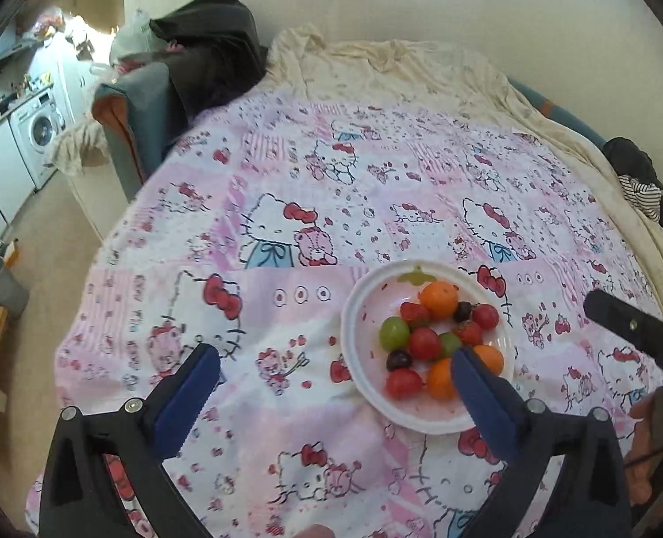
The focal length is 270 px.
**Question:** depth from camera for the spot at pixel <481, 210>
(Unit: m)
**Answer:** Estimated at 0.404 meters.

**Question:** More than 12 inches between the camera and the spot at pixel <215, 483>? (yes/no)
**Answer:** No

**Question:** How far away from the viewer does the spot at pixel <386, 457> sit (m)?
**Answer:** Its depth is about 0.190 meters.

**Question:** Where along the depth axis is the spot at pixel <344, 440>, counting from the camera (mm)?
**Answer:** Depth: 195 millimeters.

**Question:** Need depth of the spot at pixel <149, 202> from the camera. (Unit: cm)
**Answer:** 28.5 centimeters, roughly.

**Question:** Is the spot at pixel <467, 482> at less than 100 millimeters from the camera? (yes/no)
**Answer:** No

